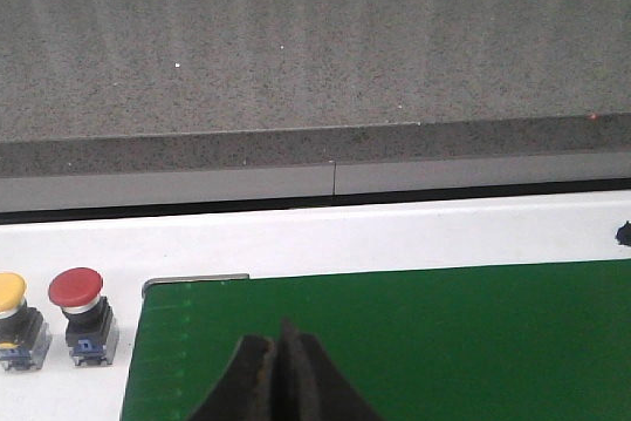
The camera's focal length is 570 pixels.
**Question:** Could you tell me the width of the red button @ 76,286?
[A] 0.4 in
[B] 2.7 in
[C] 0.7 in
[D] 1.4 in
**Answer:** D

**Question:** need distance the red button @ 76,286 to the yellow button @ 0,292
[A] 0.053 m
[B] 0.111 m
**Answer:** A

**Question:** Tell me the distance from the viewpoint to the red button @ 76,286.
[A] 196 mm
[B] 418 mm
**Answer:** B

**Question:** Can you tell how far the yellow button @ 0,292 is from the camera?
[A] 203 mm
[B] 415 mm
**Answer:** B

